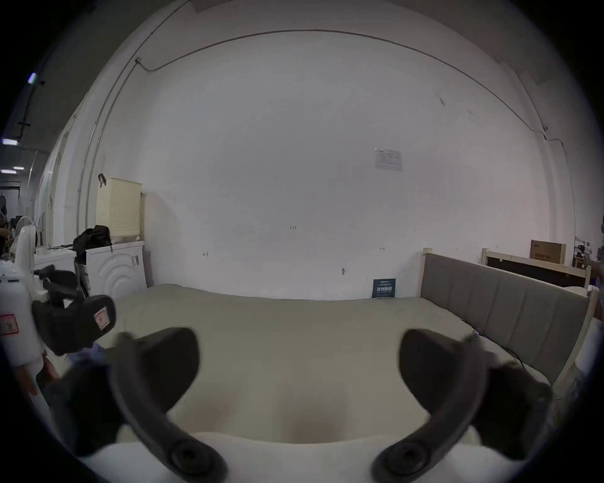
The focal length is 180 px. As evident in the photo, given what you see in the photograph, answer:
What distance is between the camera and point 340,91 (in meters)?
1.055

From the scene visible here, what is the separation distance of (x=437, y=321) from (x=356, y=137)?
1.238m

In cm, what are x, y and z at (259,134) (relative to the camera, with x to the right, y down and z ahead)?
(-30.4, -76.2, 109.5)

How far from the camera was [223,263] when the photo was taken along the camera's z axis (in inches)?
45.82

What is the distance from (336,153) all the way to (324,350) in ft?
3.728

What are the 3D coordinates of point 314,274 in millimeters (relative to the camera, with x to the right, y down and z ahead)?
(78, 214, 1154)

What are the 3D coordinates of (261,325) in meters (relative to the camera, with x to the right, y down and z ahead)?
(-0.186, 0.385, 0.758)

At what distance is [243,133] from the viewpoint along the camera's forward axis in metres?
1.095

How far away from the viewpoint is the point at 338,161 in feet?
3.626

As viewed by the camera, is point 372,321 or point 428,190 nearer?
point 372,321

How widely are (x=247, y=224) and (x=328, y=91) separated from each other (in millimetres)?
1197

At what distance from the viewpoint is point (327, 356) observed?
54.7 centimetres

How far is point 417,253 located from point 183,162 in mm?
1908

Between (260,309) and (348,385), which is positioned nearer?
(348,385)

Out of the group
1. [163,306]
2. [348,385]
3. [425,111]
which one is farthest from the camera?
[425,111]

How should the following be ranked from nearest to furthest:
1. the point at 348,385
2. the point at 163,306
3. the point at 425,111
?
the point at 348,385
the point at 163,306
the point at 425,111

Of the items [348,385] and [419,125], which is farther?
[419,125]

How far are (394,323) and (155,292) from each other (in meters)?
1.476

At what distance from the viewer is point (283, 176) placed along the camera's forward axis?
111.8cm

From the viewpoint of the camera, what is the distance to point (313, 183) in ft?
3.669

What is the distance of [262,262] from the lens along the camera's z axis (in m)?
1.155

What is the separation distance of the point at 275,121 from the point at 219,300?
127.2cm

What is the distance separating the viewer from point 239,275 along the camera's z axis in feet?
3.820
